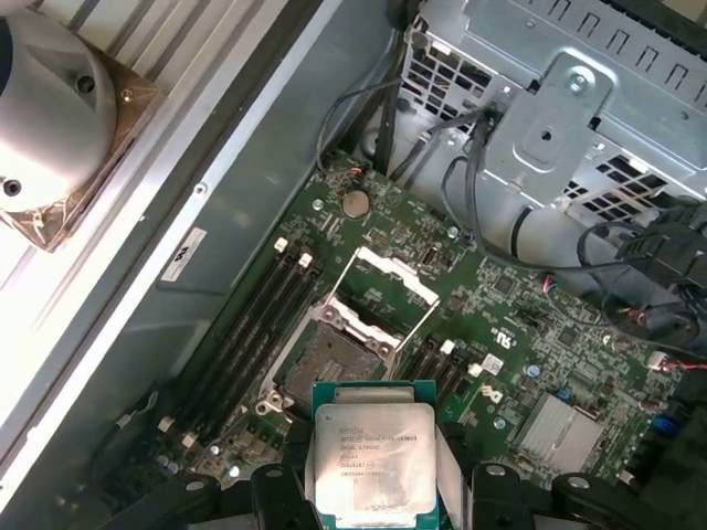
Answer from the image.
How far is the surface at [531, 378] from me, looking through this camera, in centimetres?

31.2 centimetres, roughly.

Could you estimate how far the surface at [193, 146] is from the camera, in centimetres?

It's 17.4 centimetres away.

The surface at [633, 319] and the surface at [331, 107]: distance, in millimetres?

My estimate is 257 millimetres.

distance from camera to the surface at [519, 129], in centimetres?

Somewhere near 24.2 centimetres.

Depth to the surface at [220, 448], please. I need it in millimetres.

The surface at [220, 448] sits about 308 millimetres away.

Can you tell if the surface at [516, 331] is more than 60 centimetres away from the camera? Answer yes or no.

no

